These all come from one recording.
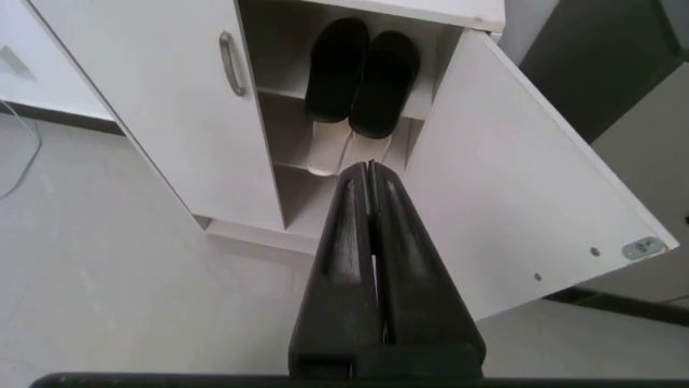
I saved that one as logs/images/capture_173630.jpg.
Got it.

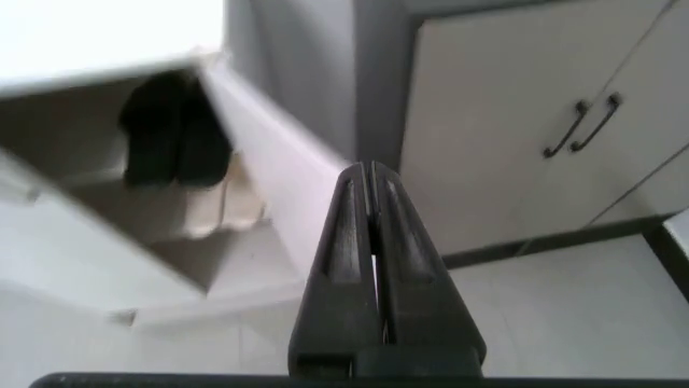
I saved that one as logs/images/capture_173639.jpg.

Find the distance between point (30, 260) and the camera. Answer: 640 mm
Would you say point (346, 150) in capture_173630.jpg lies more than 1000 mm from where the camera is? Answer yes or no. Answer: No
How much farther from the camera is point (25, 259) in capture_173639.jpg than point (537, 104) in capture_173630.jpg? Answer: 291 mm
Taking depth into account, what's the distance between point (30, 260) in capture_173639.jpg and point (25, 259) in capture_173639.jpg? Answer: 9 mm
